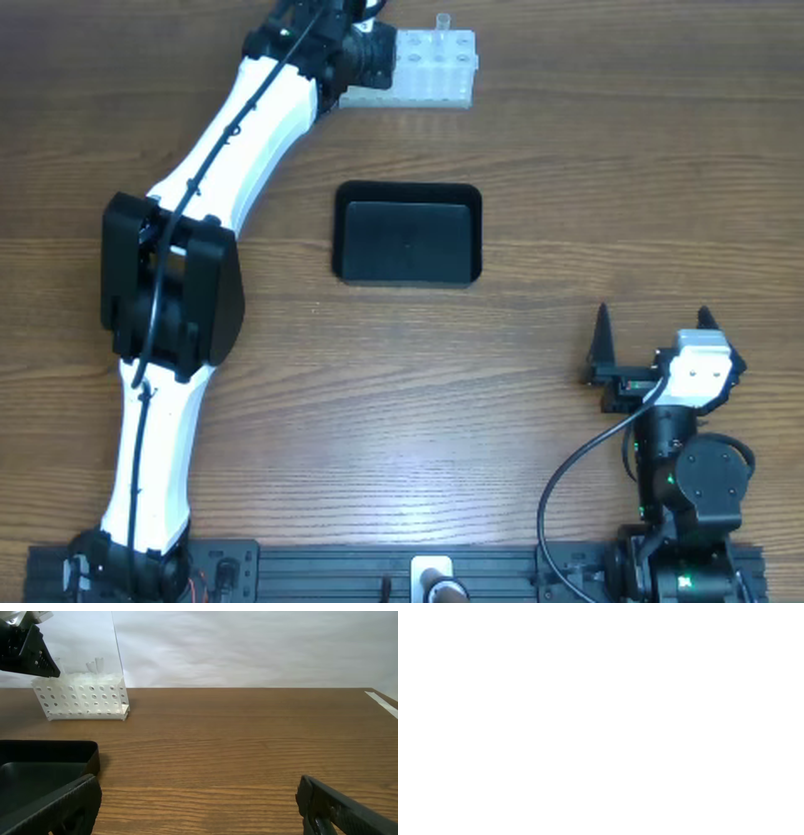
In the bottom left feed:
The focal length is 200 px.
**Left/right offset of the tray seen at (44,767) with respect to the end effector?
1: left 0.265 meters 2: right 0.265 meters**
1

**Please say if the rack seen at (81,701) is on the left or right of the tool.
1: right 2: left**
2

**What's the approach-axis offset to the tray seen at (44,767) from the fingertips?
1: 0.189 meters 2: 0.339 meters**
1

